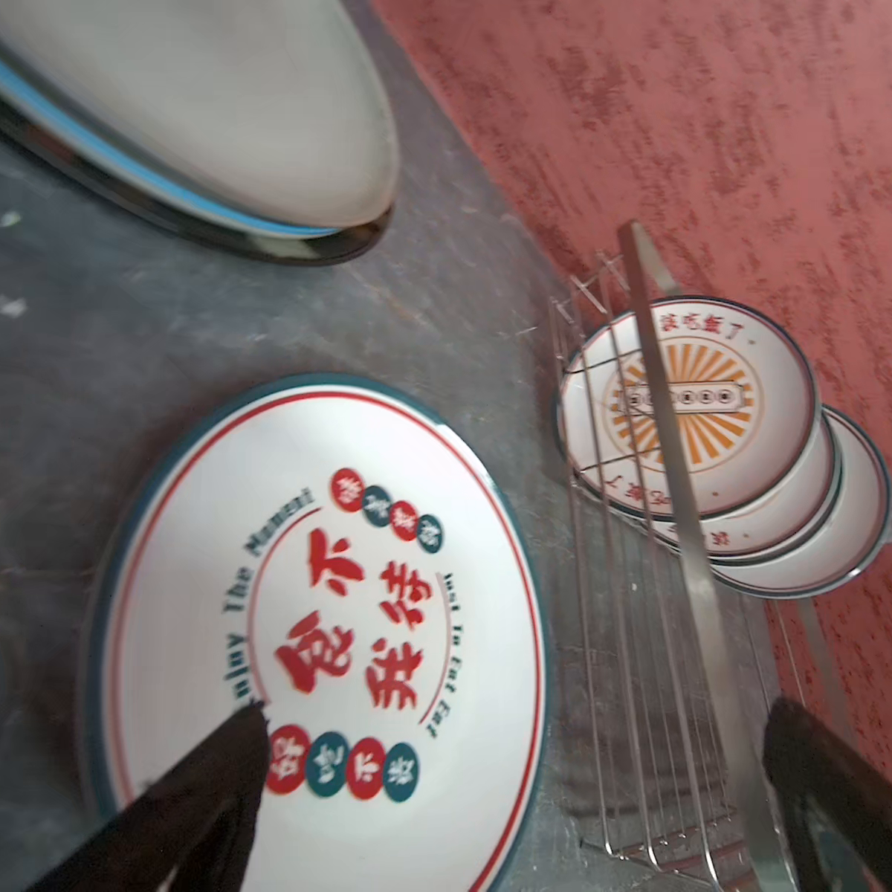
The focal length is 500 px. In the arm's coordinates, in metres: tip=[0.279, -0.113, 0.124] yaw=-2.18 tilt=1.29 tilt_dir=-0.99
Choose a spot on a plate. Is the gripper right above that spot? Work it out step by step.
Plate: pixel (317, 580)
Where the gripper would land: (202, 776)
Error right in the image ≈ 0.019 m
Error up in the image ≈ 0.062 m
Image right, in the arm's axes = (cos(yaw), sin(yaw)) = (cos(-2.18), sin(-2.18)) = (-0.572, -0.820)
Image up, in the arm's axes = (-sin(yaw), cos(yaw)) = (0.820, -0.572)
Move = error right * image right + error up * image up = 0.019 * (-0.572, -0.820) + 0.062 * (0.820, -0.572) = (0.040, -0.051) m
Target = tip + move = (0.279, -0.113) + (0.040, -0.051) = (0.319, -0.164) m
Length of the move = sqrt(0.040^2 + (-0.051)^2) = 0.065 m
Lined up (within 0.02 m)? 0.065 >= 0.02, so no
